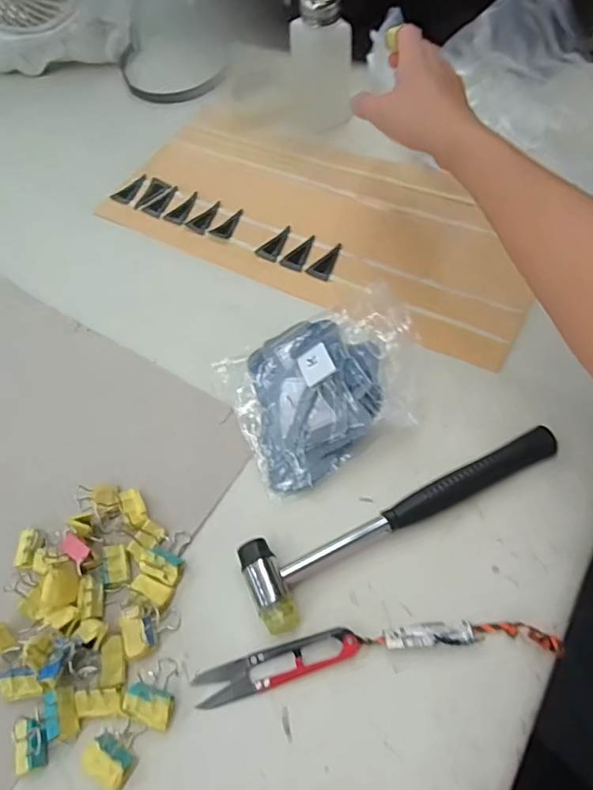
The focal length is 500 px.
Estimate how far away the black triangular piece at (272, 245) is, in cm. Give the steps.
Endpoints: (255, 254), (290, 229)
Real span ≈ 4.4 cm
Span in the image = √((290 − 255)² + (254 − 229)²) = 43 px
Depth = focal length × real span ÷ span in the image = 500 × 4.4 ÷ 43 = 51.2 cm
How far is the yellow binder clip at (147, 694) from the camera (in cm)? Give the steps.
Endpoints: (162, 658), (162, 731)
Real span ≈ 4.6 cm
Span in the image = 731 − 658 = 73 px
Depth = focal length × real span ÷ span in the image = 500 × 4.6 ÷ 73 = 31.5 cm
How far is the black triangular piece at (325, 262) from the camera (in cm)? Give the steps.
Endpoints: (305, 273), (341, 245)
Real span ≈ 4.4 cm
Span in the image = √((341 − 305)² + (273 − 245)²) = 46 px
Depth = focal length × real span ÷ span in the image = 500 × 4.4 ÷ 46 = 47.8 cm
